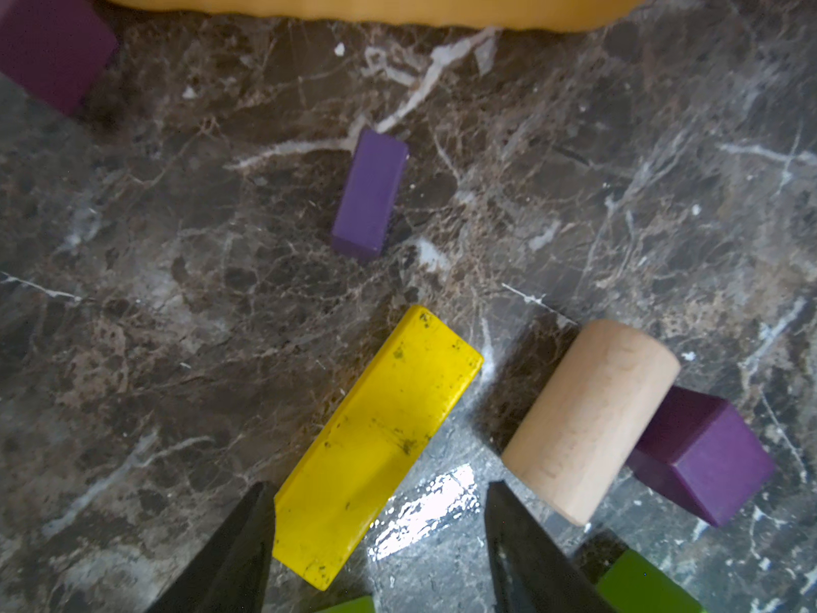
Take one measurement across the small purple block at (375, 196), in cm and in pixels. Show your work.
Physical size ≈ 1.5 cm
Endpoints: (344, 187), (394, 202)
Size in pixels = sqrt((394 - 344)^2 + (202 - 187)^2) = 52 px
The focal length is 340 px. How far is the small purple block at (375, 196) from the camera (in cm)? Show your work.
Depth = focal length * physical size / size in pixels = 340 * 1.5 / 52 = 9.8 cm
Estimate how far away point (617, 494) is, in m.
0.140
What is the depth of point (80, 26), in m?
0.102
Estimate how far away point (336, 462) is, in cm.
11.2
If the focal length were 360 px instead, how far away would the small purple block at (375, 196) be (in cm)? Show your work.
Depth = focal length * physical size / size in pixels = 360 * 1.5 / 52 = 10.4 cm
